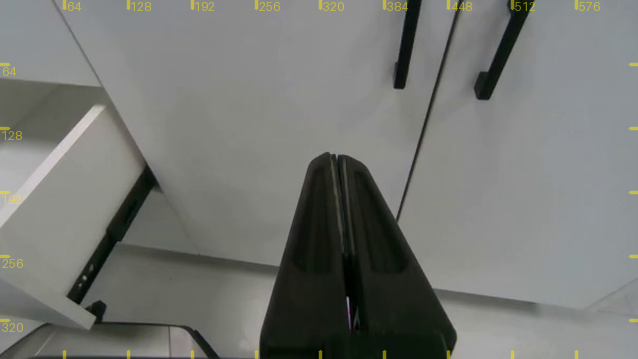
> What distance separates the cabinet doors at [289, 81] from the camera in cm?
Roughly 37.4 centimeters.
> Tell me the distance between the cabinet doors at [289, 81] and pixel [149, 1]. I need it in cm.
~15.4 centimeters
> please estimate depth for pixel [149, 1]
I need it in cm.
I'd estimate 32.1 centimeters.
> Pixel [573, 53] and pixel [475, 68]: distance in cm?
Straight line: 8.0 centimeters.
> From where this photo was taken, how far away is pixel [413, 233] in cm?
Roughly 58.9 centimeters from the viewpoint.
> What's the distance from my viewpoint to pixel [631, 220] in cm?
Its depth is about 47.1 centimeters.
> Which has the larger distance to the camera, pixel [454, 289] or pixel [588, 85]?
The more distant is pixel [454, 289].
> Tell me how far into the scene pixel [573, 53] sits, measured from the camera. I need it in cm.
Roughly 31.1 centimeters.
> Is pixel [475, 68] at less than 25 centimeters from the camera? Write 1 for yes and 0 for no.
0
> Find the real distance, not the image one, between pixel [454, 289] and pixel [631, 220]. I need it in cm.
About 33.8 centimeters.
